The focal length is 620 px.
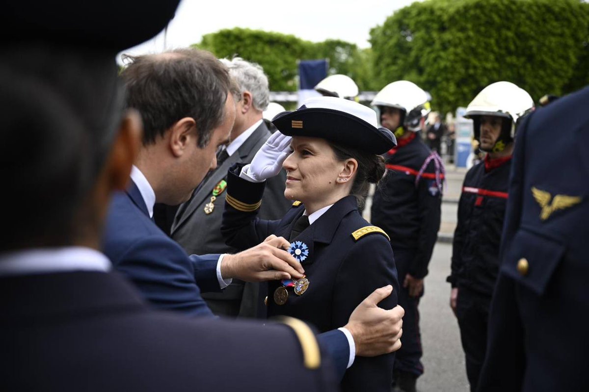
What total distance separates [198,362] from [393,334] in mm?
1336

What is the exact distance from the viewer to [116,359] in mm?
731

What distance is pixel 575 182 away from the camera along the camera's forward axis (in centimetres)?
130

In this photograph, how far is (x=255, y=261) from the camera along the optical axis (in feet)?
7.11

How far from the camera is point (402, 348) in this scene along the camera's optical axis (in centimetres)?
470

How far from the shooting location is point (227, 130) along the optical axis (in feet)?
7.32

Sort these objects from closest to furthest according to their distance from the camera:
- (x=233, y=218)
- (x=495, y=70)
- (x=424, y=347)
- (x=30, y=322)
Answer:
1. (x=30, y=322)
2. (x=233, y=218)
3. (x=424, y=347)
4. (x=495, y=70)

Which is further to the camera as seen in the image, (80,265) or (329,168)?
(329,168)

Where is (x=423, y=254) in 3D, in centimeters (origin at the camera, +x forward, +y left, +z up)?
(488, -102, -47)

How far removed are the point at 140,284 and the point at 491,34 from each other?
1097 inches

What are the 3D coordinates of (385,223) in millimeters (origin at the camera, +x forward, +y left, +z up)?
(5023, -739, -224)

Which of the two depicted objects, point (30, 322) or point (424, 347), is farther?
point (424, 347)

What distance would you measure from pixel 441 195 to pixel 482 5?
2418cm

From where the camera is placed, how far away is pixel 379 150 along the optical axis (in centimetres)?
250

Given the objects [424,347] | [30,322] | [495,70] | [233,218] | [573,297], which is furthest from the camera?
[495,70]

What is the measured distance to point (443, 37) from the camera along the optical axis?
91.5ft

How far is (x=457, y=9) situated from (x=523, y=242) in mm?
28066

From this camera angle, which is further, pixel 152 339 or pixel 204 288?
pixel 204 288

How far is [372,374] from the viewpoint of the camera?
2078mm

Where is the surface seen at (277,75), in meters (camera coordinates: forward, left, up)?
(46.34, 1.28, 9.09)

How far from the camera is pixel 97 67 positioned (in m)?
0.77

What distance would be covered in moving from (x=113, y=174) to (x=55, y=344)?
0.23 m

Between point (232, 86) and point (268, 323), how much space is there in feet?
6.48
